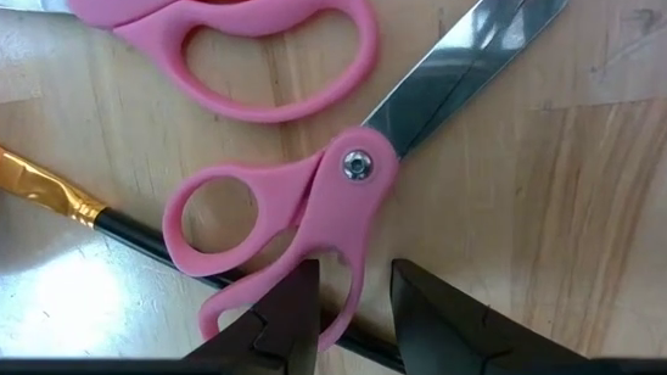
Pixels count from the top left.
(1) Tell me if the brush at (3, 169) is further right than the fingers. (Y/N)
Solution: N
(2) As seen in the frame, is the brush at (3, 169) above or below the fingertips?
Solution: above
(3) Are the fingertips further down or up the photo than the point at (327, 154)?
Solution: down
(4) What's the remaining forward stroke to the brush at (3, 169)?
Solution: 27 mm
